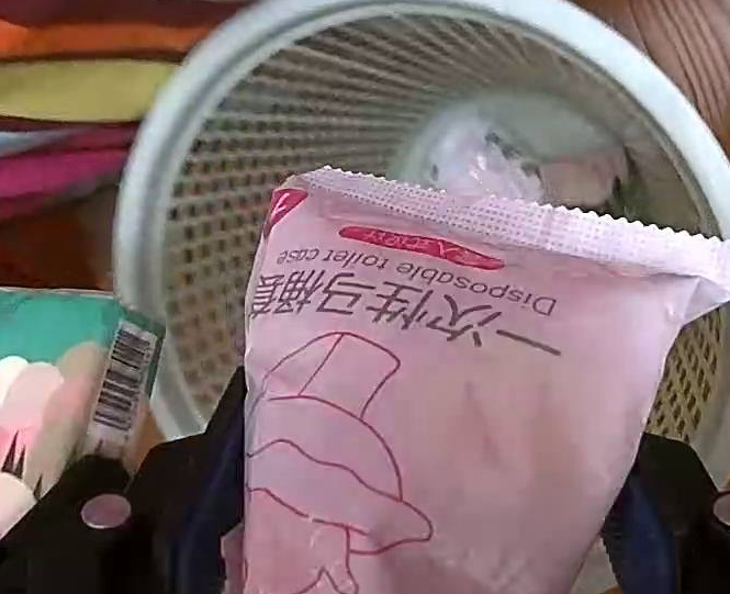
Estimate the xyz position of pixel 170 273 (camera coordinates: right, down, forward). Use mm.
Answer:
(-85, -9, 285)

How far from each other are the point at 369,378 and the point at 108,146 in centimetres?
27.3

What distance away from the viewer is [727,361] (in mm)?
190

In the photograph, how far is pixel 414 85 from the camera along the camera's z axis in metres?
0.33

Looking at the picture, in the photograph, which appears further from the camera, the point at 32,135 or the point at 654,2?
the point at 654,2

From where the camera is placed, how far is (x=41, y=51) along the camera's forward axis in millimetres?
173

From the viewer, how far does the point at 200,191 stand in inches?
11.05

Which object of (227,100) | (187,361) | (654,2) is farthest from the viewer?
(654,2)

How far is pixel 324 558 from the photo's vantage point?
0.268 feet

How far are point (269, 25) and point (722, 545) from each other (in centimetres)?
20.2

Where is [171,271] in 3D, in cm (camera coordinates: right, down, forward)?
(-8.4, -1.0, 28.6)

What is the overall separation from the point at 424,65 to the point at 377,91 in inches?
1.20

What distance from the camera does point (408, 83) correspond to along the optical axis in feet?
1.08

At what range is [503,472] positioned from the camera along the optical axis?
0.283 feet

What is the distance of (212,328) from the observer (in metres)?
0.31

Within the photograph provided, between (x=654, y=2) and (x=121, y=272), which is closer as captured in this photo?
(x=121, y=272)

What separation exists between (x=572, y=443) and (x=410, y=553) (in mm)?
26

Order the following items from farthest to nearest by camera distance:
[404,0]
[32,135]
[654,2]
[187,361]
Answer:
[654,2], [187,361], [32,135], [404,0]

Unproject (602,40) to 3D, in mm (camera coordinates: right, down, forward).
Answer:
(67, -72, 172)

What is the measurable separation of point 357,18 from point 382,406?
159 mm

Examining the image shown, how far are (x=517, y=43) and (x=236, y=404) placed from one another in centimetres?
17.6

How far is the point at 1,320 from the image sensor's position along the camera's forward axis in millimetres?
146

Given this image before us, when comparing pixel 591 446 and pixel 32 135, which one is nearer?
pixel 591 446
